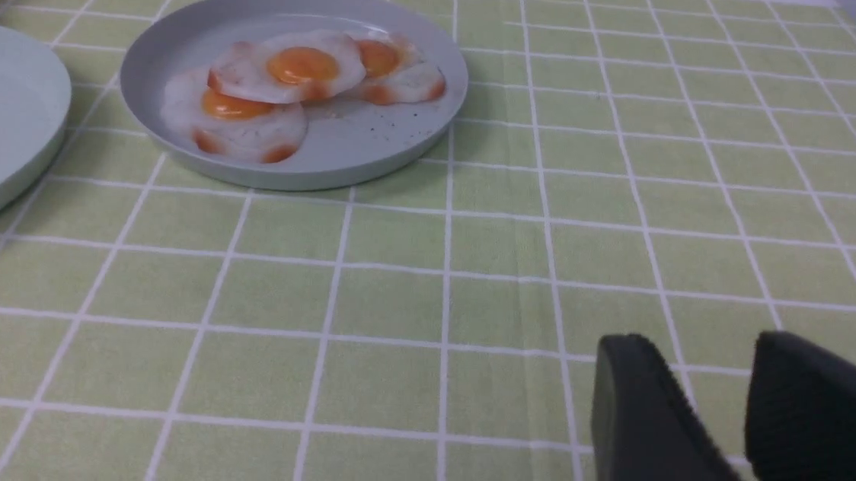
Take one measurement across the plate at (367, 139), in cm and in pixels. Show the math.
True span ~ 18.3 cm
Edge pixels: (121, 89), (466, 89)
Apparent span = 466 - 121 = 345 px
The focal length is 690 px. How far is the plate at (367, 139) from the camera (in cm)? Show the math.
Depth = focal length * true span / apparent span = 690 * 18.3 / 345 = 36.6 cm
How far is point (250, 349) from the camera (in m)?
0.267
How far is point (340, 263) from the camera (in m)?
0.304
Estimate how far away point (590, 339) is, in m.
0.284
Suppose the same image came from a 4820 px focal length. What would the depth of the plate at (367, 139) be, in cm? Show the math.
Depth = focal length * true span / apparent span = 4820 * 18.3 / 345 = 255.7 cm
